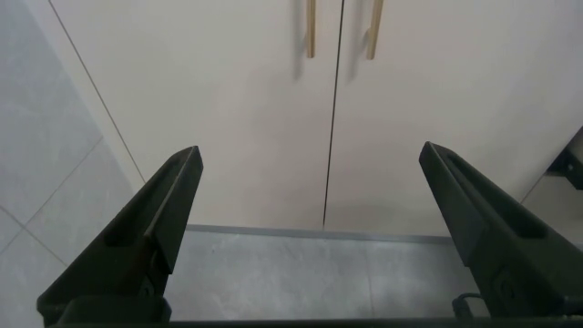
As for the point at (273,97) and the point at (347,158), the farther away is the point at (347,158).
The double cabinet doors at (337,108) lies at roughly four hundred sixty-six millimetres from the camera.
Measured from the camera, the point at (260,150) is five hundred thirty-six millimetres away.
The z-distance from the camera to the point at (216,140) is five hundred twenty-six millimetres.
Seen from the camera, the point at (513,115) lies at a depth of four hundred fifty-two millimetres.
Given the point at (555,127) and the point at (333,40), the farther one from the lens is the point at (555,127).
